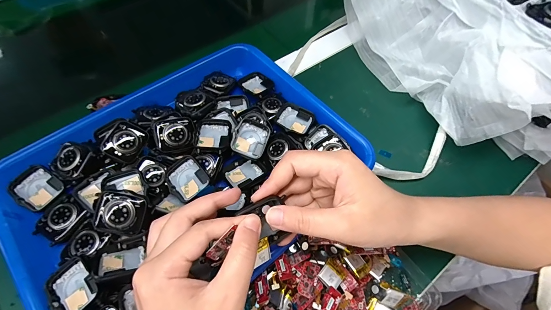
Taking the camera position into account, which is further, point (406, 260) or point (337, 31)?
point (337, 31)

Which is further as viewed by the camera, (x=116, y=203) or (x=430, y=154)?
(x=430, y=154)

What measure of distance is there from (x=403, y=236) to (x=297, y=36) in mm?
1232

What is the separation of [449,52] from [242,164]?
0.945 feet

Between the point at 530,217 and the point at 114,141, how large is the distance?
388mm

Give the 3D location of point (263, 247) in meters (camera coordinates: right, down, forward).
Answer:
(-0.009, 0.070, 0.207)

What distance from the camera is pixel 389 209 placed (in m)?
0.199

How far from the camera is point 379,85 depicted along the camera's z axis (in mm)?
392

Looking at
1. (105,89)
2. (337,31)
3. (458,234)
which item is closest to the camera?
(458,234)

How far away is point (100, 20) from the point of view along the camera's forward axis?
3.133ft

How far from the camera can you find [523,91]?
289 mm

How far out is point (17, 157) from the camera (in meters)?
0.273

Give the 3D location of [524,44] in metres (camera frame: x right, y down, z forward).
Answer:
(0.255, -0.112, 0.278)

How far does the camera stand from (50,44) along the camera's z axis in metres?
0.827

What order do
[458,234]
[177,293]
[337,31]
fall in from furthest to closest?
[337,31]
[458,234]
[177,293]

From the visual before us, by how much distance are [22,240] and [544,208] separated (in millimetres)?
461

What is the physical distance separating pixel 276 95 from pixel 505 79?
10.07 inches

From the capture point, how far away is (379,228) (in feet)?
0.637

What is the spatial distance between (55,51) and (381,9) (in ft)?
3.148

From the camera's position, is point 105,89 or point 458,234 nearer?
point 458,234

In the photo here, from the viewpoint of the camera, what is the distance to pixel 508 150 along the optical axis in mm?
340

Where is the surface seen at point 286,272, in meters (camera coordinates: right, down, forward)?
(0.010, 0.103, 0.239)

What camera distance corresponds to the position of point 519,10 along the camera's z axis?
11.10 inches
